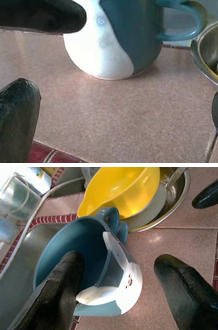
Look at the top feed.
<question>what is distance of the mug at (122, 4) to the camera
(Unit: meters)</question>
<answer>Depth: 0.17m.</answer>
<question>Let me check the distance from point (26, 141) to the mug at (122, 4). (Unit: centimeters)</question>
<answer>~11cm</answer>
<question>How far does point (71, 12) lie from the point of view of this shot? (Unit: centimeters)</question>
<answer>I'd say 14cm.</answer>
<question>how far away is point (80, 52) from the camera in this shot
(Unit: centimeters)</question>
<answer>19cm from the camera.</answer>
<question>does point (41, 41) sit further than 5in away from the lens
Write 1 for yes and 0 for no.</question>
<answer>1</answer>
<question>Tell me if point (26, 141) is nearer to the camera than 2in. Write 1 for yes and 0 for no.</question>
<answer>0</answer>
